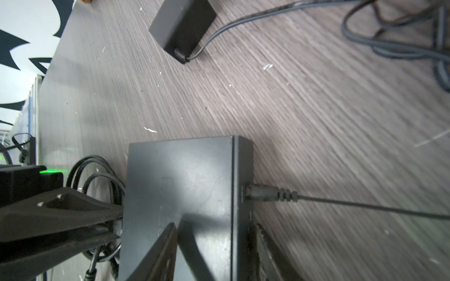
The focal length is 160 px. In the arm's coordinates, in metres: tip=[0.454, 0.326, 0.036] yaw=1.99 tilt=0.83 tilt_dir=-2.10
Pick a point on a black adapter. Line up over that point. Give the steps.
Black adapter: at (183, 20)
Where the gripper would land: (214, 231)
Error right in the picture ≈ -0.020 m
Error up in the picture ≈ 0.141 m
Picture right, in the arm's axes = (cos(yaw), sin(yaw)) = (cos(1.99), sin(1.99)) = (-0.407, 0.913)
Picture up, in the arm's axes = (-sin(yaw), cos(yaw)) = (-0.913, -0.407)
Move = error right × picture right + error up × picture up = -0.020 × (-0.407, 0.913) + 0.141 × (-0.913, -0.407) = (-0.121, -0.076) m
New position = tip + move = (0.454, 0.326) + (-0.121, -0.076) = (0.333, 0.250) m
Length of the move = √((-0.121)² + (-0.076)²) = 0.143 m
Lined up to begin with (within 0.02 m)? 0.143 ≥ 0.02, so no
